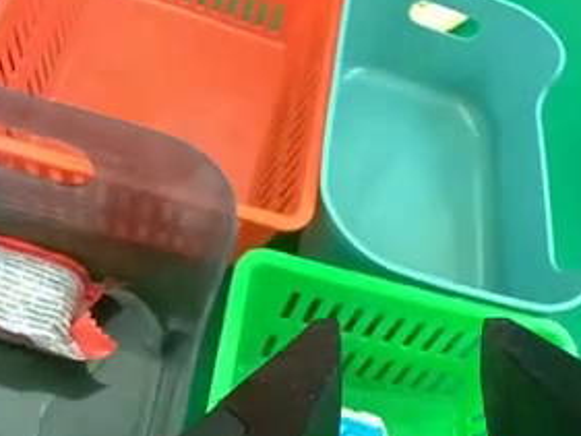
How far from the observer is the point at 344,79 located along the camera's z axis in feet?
1.057

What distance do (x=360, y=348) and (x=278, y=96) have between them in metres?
0.128

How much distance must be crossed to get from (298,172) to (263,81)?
98 millimetres

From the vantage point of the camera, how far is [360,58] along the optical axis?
321mm

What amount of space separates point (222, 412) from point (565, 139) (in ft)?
1.090

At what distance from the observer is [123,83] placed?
0.285 meters

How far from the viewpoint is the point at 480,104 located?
0.326m

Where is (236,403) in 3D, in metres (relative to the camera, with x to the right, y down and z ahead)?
(-0.006, 0.021, 0.074)

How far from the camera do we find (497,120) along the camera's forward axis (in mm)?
320

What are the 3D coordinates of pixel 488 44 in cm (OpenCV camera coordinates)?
(9.3, -8.0, 30.7)

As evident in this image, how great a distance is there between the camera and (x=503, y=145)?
312 mm

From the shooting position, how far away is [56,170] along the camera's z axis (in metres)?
0.191

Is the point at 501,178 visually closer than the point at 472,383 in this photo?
No

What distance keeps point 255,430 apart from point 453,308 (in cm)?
14.9

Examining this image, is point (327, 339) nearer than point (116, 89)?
Yes

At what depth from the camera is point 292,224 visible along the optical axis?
0.669 feet

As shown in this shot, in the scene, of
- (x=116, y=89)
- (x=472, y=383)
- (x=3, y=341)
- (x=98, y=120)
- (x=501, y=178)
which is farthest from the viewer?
(x=501, y=178)

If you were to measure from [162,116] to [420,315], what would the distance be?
5.48 inches

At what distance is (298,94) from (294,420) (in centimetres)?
20.8

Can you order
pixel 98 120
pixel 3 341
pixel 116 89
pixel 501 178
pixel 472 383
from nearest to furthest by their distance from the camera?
pixel 98 120, pixel 3 341, pixel 472 383, pixel 116 89, pixel 501 178

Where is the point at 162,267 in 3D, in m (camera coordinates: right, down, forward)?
(-0.040, 0.016, 0.214)

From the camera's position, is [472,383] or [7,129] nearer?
[7,129]

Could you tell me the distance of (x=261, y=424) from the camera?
68mm
